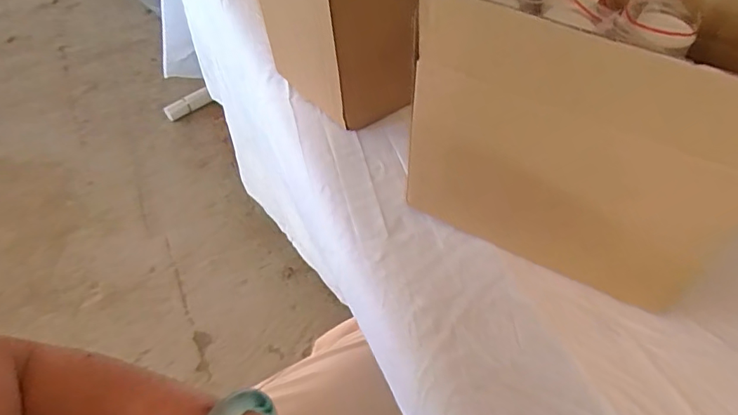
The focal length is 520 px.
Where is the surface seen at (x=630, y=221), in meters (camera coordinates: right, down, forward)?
(0.181, 0.009, 0.343)

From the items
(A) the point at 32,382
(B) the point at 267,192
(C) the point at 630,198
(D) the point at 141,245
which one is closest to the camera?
(A) the point at 32,382

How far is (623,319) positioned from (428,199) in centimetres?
17.9

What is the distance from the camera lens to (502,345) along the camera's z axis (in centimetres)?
38.6

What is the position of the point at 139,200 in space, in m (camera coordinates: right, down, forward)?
(-0.534, -0.019, 1.249)

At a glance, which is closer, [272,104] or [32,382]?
[32,382]

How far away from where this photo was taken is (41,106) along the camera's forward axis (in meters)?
1.459

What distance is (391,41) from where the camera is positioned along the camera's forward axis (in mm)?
461

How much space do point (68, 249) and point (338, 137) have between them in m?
0.946

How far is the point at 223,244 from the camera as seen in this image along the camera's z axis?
117.8 centimetres

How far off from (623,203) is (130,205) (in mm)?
1157

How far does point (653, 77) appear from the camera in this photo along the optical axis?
25.6cm

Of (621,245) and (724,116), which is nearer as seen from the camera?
(724,116)

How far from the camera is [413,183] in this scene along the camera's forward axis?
0.436 metres

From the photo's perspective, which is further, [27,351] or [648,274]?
[648,274]

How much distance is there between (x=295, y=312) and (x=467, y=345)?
74.4 cm

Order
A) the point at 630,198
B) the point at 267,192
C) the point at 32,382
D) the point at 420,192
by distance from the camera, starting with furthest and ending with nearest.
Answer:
the point at 267,192
the point at 420,192
the point at 630,198
the point at 32,382

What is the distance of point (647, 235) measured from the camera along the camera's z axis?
342mm

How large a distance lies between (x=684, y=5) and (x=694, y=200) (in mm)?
142

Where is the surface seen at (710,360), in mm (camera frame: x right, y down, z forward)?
(254, 113, 373)

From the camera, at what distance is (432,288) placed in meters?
0.419

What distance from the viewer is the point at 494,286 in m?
0.414

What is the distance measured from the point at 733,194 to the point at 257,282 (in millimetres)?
970
